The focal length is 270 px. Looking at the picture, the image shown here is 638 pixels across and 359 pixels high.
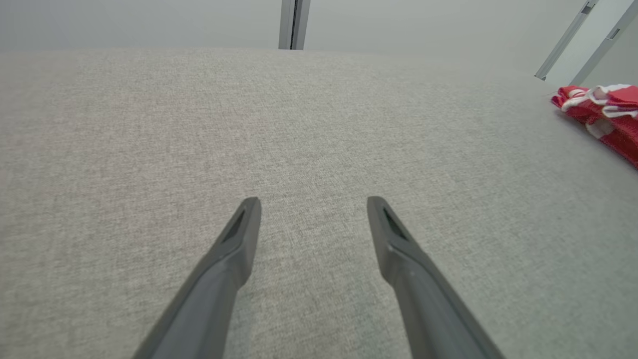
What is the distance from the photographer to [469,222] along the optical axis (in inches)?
6.27

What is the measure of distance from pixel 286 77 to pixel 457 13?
71.4cm

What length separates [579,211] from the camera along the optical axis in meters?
0.190

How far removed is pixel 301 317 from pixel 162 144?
12.7cm

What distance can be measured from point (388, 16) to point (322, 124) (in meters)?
0.618

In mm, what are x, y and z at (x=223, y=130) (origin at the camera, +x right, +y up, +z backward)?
(-63, 33, -179)

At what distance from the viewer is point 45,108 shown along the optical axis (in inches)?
6.69

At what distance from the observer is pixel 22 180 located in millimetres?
126

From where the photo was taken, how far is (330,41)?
0.666m

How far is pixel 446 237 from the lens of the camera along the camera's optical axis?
14.8 cm

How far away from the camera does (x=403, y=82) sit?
30.0 centimetres

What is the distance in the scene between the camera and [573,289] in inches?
5.63

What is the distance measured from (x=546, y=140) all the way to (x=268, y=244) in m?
0.296

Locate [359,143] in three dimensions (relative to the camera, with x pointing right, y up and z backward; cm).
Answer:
(2.9, 2.6, -19.3)

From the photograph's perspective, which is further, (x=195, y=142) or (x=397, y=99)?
(x=397, y=99)

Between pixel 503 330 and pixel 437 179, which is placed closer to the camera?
pixel 503 330

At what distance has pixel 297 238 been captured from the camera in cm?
13.0

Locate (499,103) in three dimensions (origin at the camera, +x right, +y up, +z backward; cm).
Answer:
(21.1, 8.9, -31.0)

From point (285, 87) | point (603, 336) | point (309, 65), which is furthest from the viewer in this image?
point (309, 65)

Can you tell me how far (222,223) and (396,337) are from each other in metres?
0.092

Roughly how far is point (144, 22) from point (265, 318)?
598 mm

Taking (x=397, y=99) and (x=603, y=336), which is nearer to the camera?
(x=603, y=336)

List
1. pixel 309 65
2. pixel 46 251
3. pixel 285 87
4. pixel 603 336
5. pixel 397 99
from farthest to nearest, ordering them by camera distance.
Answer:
1. pixel 309 65
2. pixel 397 99
3. pixel 285 87
4. pixel 603 336
5. pixel 46 251
